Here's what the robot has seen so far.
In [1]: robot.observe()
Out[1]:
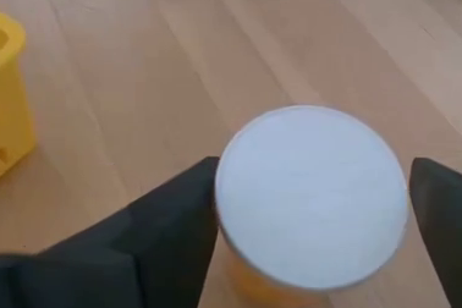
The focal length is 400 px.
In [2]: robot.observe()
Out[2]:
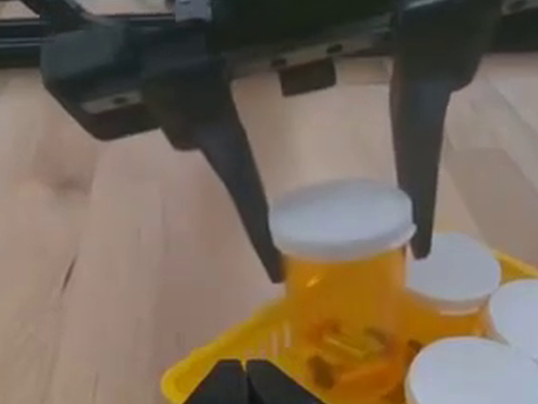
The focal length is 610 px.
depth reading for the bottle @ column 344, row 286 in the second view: 19.9 centimeters.
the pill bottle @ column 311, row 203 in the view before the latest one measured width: 4.5 centimeters.
